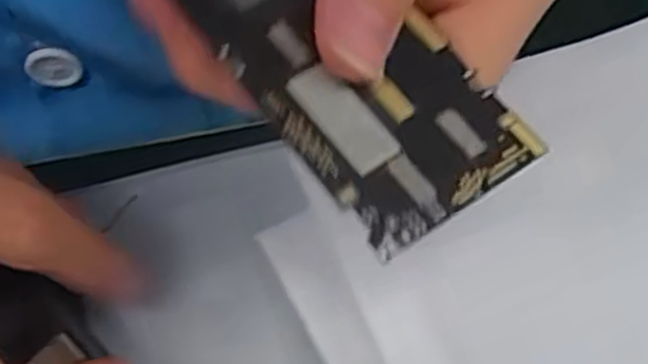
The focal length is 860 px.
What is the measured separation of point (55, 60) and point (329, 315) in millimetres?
136

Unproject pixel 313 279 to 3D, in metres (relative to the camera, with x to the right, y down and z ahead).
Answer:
(-0.003, 0.025, 0.227)

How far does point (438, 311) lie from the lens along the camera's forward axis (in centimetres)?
21.7

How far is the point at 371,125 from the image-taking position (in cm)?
17.5

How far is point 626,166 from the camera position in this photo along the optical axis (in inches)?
9.97

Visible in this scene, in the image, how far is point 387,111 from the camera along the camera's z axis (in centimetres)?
17.8

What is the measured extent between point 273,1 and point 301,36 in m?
0.011

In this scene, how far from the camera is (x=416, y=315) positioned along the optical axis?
215 mm

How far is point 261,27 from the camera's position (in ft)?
0.597

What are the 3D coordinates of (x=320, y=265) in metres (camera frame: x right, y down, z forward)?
(-0.001, 0.021, 0.228)

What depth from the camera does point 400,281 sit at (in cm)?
22.0

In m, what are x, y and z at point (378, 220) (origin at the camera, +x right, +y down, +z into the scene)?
(0.010, 0.007, 0.165)

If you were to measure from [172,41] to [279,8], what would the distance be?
0.084ft

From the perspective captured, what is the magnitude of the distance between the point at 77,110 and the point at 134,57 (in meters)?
0.052

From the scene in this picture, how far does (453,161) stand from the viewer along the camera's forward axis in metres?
0.174

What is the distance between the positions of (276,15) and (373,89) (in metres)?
0.027

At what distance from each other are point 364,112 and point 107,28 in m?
0.118

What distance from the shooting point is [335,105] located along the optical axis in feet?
0.575
